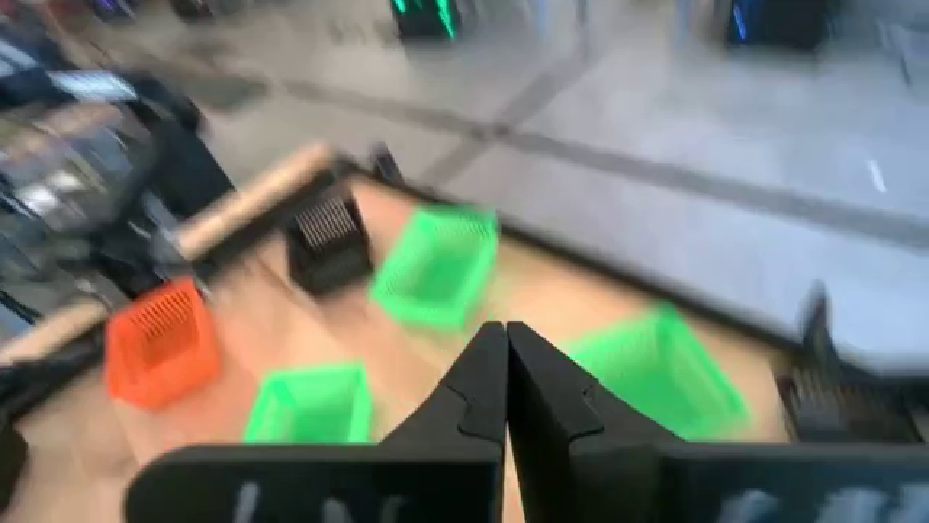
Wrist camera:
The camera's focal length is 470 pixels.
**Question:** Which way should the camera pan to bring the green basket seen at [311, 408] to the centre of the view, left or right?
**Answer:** left

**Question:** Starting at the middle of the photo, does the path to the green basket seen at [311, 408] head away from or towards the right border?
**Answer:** away from

